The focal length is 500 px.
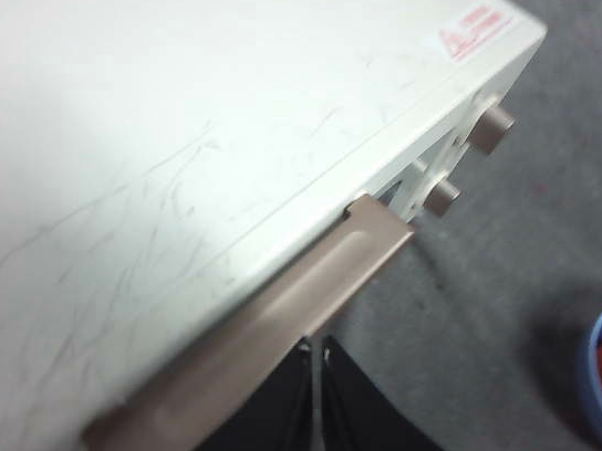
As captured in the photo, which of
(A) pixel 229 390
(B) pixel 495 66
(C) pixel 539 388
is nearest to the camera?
(A) pixel 229 390

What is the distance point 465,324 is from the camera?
395 mm

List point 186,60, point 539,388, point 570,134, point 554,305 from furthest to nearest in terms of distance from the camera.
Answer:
point 570,134
point 554,305
point 539,388
point 186,60

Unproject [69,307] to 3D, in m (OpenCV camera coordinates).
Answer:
(-0.071, 0.026, 0.158)

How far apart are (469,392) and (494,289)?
0.092 metres

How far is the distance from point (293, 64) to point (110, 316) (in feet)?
0.425

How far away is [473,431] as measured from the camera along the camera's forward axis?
0.355 m

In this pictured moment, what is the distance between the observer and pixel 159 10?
0.228 metres

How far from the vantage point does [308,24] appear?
0.770ft

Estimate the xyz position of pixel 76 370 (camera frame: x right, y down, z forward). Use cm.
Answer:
(-6.5, 4.3, 14.9)

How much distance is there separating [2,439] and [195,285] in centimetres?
6.6

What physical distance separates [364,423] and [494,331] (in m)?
0.350

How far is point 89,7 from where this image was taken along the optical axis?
8.83 inches

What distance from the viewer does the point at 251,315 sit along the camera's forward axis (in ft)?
0.580

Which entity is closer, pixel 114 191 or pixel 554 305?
pixel 114 191

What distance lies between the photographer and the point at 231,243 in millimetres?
175

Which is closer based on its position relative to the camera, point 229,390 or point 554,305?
point 229,390

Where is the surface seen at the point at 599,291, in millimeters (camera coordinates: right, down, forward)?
(257, 57, 426)

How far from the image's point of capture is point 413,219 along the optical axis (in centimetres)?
43.8

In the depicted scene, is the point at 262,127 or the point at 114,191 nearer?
the point at 114,191

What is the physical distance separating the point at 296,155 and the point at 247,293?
0.058 meters

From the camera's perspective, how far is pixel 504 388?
37.3cm

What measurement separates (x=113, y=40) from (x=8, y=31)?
4.2cm
